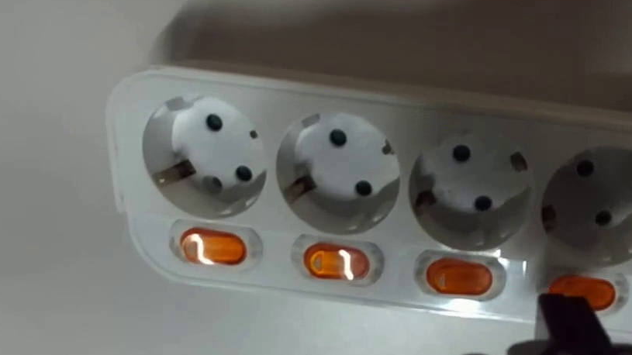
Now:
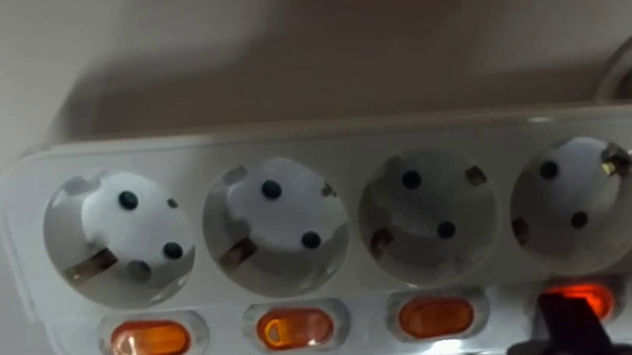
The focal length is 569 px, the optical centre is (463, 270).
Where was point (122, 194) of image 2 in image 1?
[210, 117]
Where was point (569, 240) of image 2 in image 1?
[590, 235]
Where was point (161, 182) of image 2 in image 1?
[247, 114]
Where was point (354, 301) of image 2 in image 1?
[391, 250]
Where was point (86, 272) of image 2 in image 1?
[170, 178]
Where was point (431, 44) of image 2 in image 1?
[504, 31]
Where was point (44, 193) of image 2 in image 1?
[150, 105]
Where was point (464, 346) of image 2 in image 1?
[478, 308]
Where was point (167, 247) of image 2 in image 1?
[240, 170]
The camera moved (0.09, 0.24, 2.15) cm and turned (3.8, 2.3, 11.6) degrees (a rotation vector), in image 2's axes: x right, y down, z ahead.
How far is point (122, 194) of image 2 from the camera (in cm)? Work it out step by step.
In image 1: (210, 117)
Lens distortion: small
Without the rotation = (210, 117) rotated by (-3.8, -2.3, -11.6) degrees = (163, 210)
Disparity in x = 163 - 122 = 41 px
Pixels from centre = 163 - 463 = -300 px
Depth = (focal length * move right - pixels from centre * move ahead) / disparity = (569 * 0.09 - (-300) * 2.15) / 41 = (51.21 - (-645)) / 41 = 696.21 / 41 = 17.0 cm
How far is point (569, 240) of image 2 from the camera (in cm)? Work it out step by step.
In image 1: (590, 235)
Lens distortion: small
Without the rotation = (590, 235) rotated by (-3.8, -2.3, -11.6) degrees = (560, 250)
Disparity in y = 250 - 240 = 10 px
Pixels from centre = 250 - 270 = -20 px
Depth = (focal length * move down - pixels from centre * move ahead) / disparity = (569 * 0.24 - (-20) * 2.15) / 10 = (136.56 - (-43)) / 10 = 179.56 / 10 = 18.0 cm
